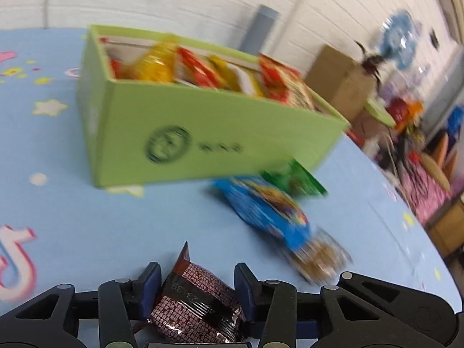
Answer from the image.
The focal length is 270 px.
The estimate for the length of the blue cookie packet seen at (259, 202) is 9.5 cm.
Given the box seen at (335, 76) and the blue cookie packet seen at (259, 202), the farther one from the lens is the box.
The estimated distance from the green candy packet seen at (293, 180) to the box seen at (335, 76) is 77.1 cm.
